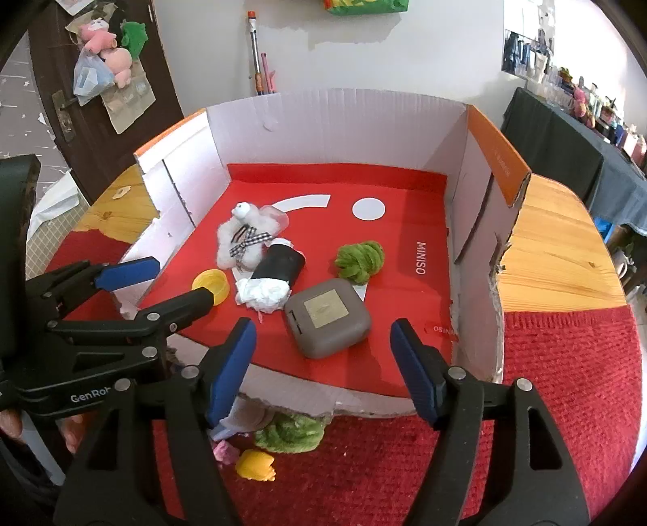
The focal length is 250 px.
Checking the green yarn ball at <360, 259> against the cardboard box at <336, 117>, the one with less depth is the green yarn ball.
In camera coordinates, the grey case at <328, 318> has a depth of 0.147 meters.
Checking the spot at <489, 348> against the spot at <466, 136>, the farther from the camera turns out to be the spot at <466, 136>.
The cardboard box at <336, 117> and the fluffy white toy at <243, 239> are 0.143 meters apart.
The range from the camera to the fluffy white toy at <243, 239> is 0.202 meters.
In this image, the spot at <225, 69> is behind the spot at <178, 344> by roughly 0.807 meters.
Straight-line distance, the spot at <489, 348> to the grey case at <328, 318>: 0.094 meters.
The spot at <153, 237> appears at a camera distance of 0.200 meters.
